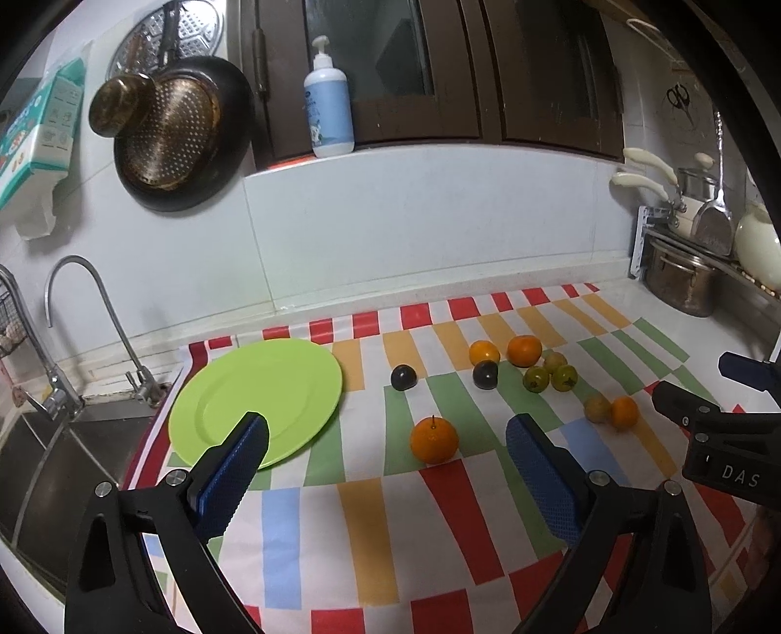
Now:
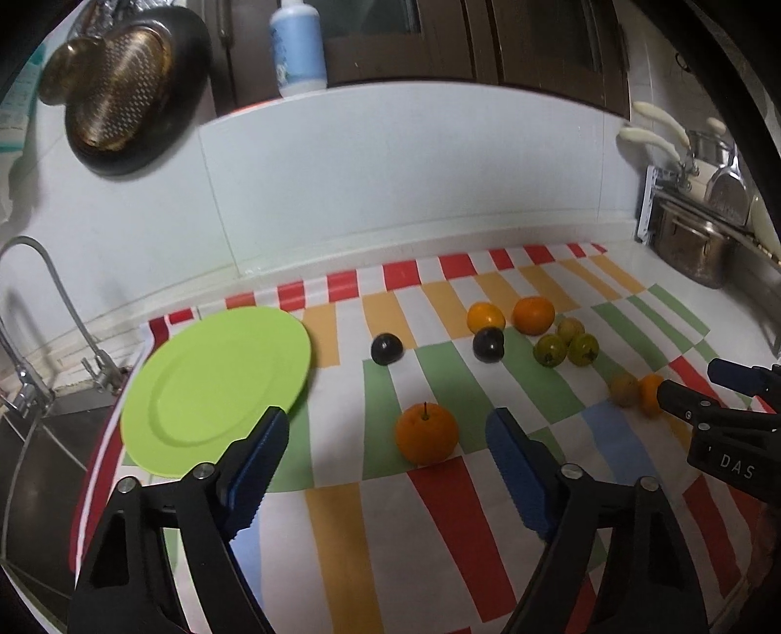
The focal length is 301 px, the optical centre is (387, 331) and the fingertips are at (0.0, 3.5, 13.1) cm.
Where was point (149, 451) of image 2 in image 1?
[196, 452]
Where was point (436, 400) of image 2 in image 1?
[442, 416]
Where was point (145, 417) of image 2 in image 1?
[192, 424]
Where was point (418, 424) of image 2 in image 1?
[428, 432]
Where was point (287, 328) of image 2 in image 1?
[319, 357]
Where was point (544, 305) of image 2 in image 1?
[532, 342]
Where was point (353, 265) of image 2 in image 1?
[375, 306]
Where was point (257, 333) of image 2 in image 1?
[293, 361]
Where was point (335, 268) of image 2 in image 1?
[359, 308]
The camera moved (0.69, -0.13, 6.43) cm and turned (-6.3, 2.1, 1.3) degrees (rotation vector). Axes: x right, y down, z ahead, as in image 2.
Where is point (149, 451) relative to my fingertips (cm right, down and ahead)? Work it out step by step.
In image 1: (196, 452)
Lens distortion: too large to triangulate
Estimated depth ~ 17.8 cm
Right of the camera ~ -20.0 cm
Down from the camera ~ 10.1 cm
Offset = (right, down, depth) - fingertips = (-20.0, 10.1, 17.8) - (0.0, 3.5, 13.1) = (-20.0, 6.6, 4.7) cm
Between the fingers? no
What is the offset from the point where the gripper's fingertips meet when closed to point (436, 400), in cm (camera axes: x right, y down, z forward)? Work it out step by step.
In image 1: (442, 416)
Lens distortion: too large to triangulate
Estimated depth ~ 22.3 cm
Right of the camera ~ 3.8 cm
Down from the camera ~ 5.3 cm
Offset = (right, down, depth) - fingertips = (3.8, 5.3, 22.3) - (0.0, 3.5, 13.1) = (3.8, 1.8, 9.2) cm
Between the fingers? no
